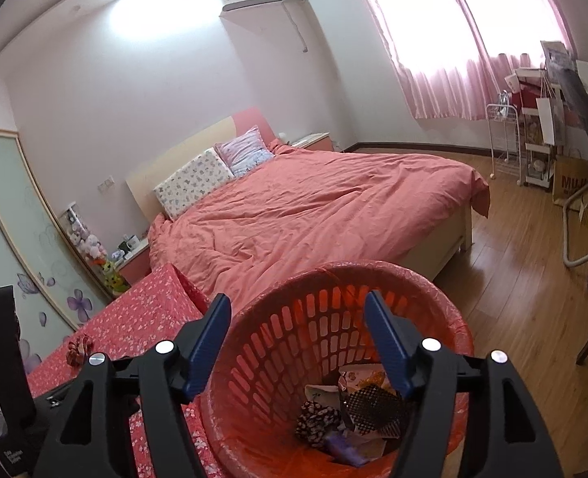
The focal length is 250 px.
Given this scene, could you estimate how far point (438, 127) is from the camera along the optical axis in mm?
1908

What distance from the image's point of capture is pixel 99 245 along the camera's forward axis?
5.897 feet

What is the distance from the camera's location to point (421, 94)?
68.67 inches

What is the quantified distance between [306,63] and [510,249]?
2.69 metres

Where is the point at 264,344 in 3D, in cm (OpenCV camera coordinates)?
(-4.0, 14.0, 31.3)

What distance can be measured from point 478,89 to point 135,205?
120.80 inches

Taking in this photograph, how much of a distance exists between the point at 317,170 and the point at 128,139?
5.728ft

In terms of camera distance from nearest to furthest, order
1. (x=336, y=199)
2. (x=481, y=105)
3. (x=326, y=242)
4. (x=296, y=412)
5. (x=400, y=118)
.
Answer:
(x=296, y=412), (x=326, y=242), (x=336, y=199), (x=481, y=105), (x=400, y=118)

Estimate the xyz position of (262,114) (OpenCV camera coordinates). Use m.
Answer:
(-0.327, -1.258, 2.311)

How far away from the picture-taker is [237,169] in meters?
2.07

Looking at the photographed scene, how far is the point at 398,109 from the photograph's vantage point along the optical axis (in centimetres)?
217.3

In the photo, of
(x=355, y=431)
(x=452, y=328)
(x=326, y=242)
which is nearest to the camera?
(x=452, y=328)

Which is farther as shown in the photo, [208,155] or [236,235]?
[208,155]

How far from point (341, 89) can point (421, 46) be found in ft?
4.18

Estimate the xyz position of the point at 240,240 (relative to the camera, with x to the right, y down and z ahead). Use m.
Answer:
(-0.230, 0.005, 1.069)

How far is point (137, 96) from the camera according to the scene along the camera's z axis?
168.3 cm

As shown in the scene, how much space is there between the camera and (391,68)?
1.90 metres

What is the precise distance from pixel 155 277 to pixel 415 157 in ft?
3.63

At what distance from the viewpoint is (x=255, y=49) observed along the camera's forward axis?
6.736ft

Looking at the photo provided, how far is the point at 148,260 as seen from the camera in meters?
1.83

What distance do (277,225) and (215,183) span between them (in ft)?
3.88

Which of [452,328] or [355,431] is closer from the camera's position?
[452,328]
